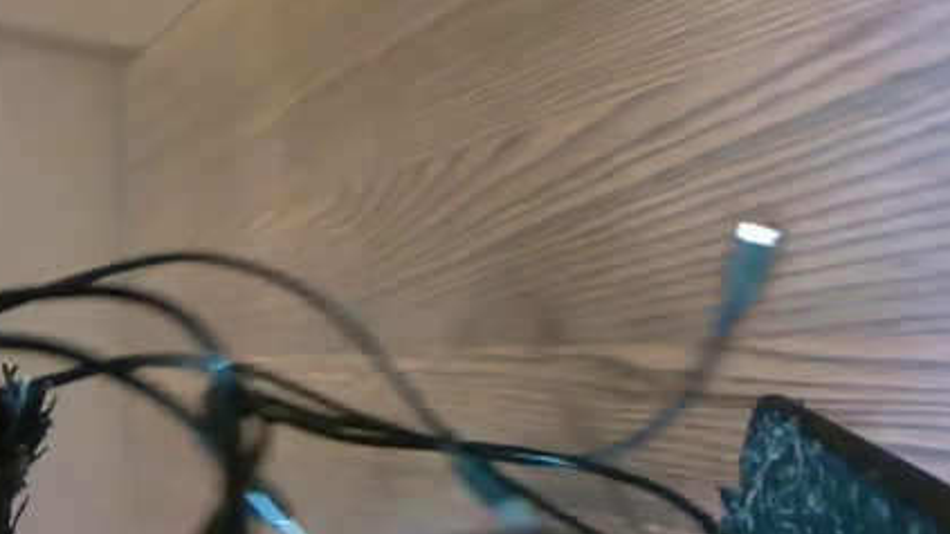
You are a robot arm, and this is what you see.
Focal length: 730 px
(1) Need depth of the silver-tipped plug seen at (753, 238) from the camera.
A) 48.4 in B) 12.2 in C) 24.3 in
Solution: B)
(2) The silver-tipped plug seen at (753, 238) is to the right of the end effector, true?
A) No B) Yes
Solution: B)
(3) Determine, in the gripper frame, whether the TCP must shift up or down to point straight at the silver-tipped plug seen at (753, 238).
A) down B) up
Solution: A)
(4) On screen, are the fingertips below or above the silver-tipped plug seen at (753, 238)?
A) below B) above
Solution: A)
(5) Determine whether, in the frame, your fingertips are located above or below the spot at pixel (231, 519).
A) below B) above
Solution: B)
